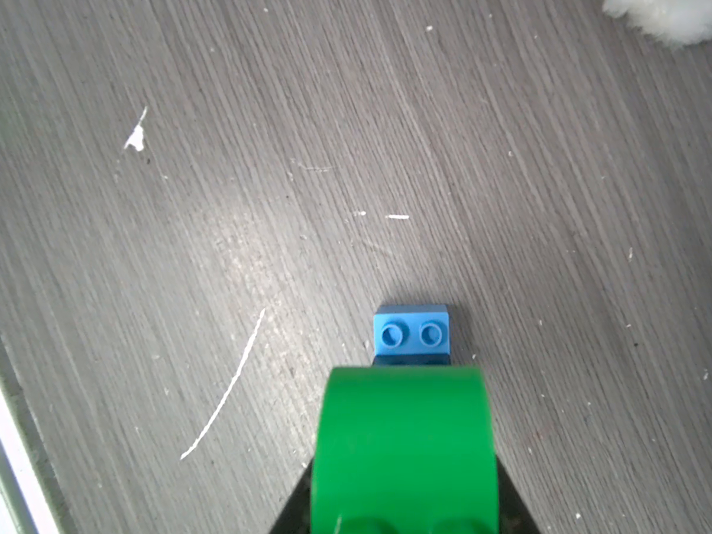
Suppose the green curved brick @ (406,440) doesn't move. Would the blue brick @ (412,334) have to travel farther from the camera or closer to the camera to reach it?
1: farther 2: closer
2: closer
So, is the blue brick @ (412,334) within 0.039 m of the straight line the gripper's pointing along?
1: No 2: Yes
2: Yes
